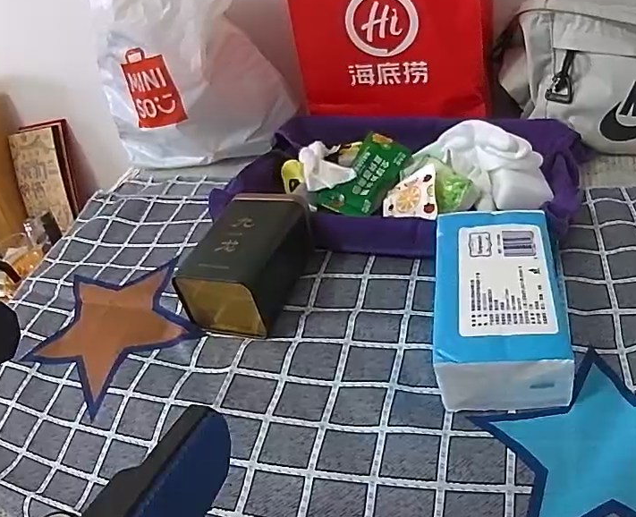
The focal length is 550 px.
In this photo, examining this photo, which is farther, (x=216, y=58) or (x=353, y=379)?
(x=216, y=58)

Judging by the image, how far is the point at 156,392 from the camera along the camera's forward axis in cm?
42.9

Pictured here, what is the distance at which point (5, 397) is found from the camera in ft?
1.50

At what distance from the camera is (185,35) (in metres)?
0.58

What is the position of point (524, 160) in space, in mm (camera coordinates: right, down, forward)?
(189, -92, 480)

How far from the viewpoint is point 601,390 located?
34.1cm

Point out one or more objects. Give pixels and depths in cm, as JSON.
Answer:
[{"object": "purple tray", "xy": [356, 233], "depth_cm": 50.1}]

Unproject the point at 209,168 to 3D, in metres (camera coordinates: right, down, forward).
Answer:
(-0.144, -0.114, 0.708)

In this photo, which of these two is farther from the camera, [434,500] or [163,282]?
[163,282]

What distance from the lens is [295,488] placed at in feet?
1.13

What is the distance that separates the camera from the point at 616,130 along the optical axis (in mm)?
542

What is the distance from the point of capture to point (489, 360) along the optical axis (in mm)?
321

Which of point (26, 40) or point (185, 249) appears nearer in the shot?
point (185, 249)

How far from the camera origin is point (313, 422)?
0.38 m

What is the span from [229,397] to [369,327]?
12.5 cm

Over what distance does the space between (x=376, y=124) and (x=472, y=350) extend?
39.4cm

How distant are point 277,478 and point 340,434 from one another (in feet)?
0.18

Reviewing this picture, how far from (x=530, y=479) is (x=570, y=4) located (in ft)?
1.62
